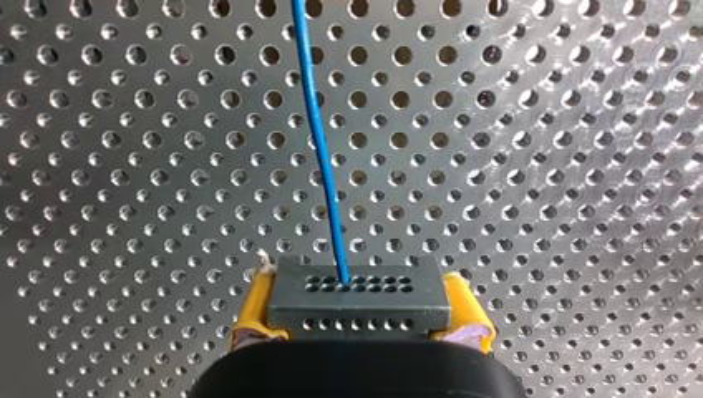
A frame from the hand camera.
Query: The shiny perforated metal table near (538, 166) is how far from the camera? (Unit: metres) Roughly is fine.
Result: 0.25 m
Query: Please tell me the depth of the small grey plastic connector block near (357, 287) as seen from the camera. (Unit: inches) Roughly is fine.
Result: 5 in
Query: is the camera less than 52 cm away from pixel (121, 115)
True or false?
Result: true
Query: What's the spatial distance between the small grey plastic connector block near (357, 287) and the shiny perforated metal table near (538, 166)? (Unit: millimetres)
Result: 164 mm
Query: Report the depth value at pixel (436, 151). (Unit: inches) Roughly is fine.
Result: 10 in
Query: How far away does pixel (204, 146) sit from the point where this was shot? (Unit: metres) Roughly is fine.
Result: 0.25 m
